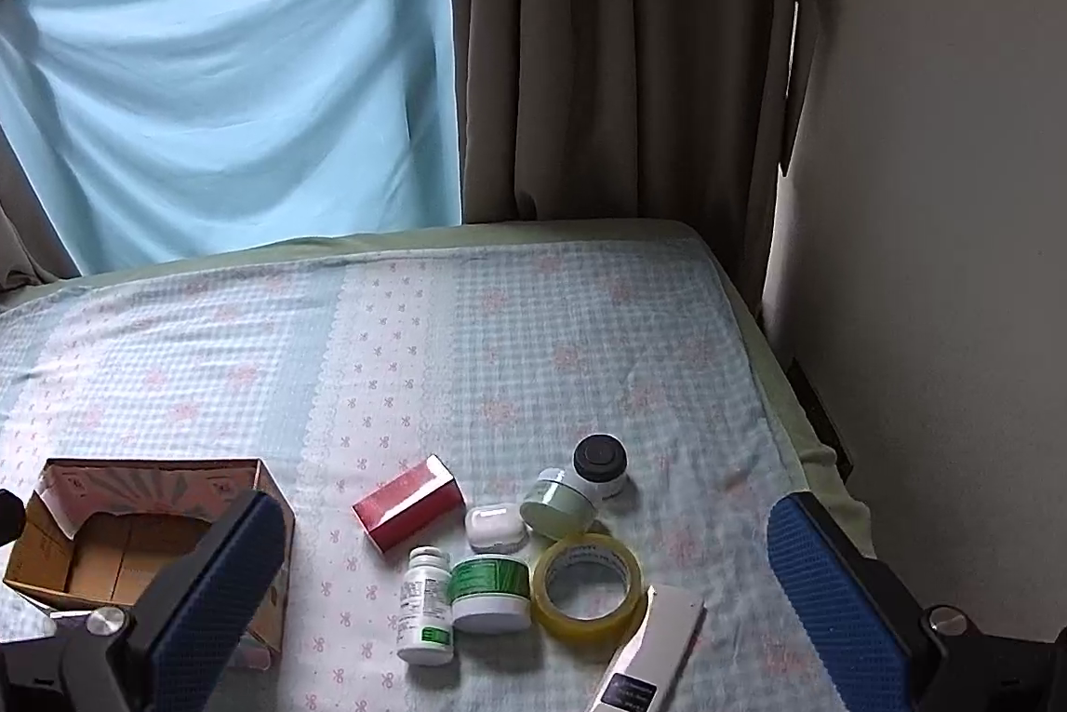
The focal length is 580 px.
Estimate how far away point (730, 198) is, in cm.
92.6
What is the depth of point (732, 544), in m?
0.529
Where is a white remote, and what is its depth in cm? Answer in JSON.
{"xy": [645, 667], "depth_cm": 43.3}
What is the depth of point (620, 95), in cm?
84.6
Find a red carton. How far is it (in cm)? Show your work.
Pixel: (409, 502)
Opposite edges: (394, 478), (423, 527)
Span in pixels = √((423 − 394)² + (527 − 478)²) = 57 px
Real span ≈ 5.8 cm
Distance from the camera = focal length × real span ÷ span in pixels = 580 × 5.8 ÷ 57 = 59.0 cm
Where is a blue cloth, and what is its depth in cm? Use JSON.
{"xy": [217, 90], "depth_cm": 98.0}
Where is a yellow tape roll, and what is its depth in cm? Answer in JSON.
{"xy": [589, 588], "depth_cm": 50.9}
